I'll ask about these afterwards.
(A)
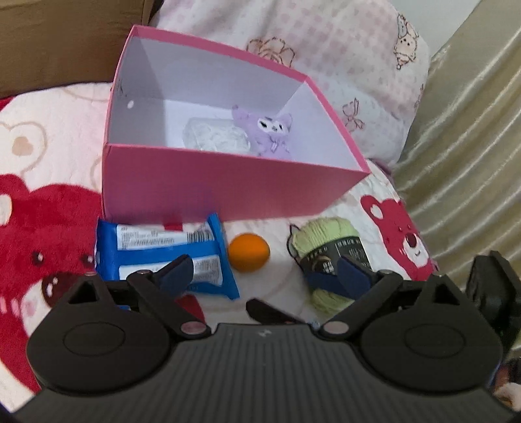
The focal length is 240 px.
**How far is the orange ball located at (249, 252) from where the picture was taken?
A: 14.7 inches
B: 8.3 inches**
B

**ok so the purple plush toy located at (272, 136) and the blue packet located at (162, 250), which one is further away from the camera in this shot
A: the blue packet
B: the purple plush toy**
B

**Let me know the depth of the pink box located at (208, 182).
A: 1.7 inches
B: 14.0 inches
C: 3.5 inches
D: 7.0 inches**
D

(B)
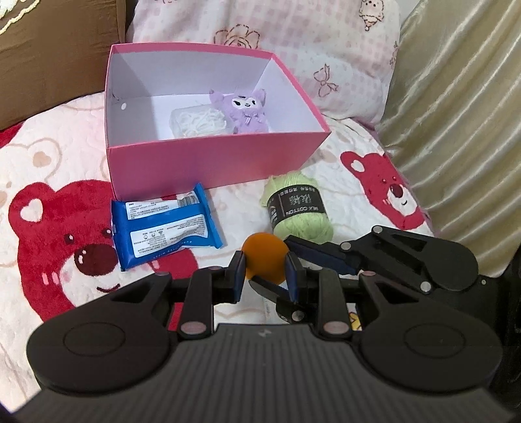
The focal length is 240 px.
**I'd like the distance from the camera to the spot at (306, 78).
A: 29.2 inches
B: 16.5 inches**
B

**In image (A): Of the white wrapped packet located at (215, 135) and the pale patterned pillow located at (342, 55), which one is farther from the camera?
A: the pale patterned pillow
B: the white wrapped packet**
A

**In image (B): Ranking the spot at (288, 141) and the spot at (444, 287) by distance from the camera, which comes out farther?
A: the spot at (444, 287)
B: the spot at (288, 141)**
B

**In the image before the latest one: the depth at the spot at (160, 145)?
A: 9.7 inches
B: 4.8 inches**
A

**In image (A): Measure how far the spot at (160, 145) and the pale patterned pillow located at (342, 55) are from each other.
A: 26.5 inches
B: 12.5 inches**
B

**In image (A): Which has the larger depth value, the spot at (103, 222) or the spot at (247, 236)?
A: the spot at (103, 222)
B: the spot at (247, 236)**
B

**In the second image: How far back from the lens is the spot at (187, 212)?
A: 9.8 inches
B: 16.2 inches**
A

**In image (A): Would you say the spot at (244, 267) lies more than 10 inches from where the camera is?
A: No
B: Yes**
A

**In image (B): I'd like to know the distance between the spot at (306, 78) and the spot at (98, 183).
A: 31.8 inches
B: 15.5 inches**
B

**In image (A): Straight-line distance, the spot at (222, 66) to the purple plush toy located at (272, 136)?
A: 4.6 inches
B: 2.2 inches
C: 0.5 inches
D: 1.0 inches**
A

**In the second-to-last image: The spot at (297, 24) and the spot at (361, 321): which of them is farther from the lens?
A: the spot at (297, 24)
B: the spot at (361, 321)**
A

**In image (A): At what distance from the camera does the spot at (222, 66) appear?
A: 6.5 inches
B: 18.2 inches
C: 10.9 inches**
C

